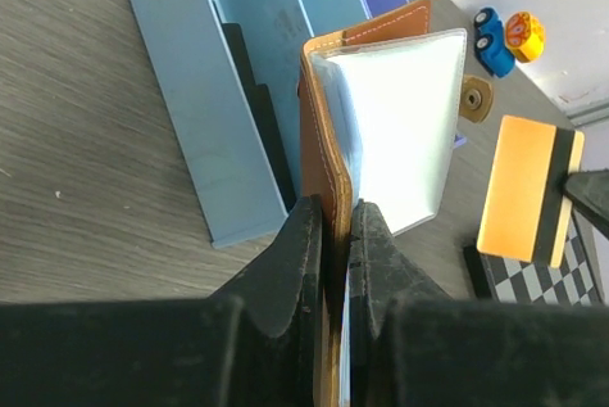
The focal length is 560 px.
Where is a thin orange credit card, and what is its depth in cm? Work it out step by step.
Position in the image: (525, 190)
Edge pixels: (518, 260), (544, 124)
Size in pixels = sqrt((544 - 518)^2 + (260 - 124)^2) = 138 px
True size: about 8.5 cm
Distance = focal length * true size / size in pixels = 560 * 8.5 / 138 = 34.5 cm
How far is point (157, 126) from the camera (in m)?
0.33
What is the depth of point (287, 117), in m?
0.37
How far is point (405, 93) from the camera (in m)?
0.20
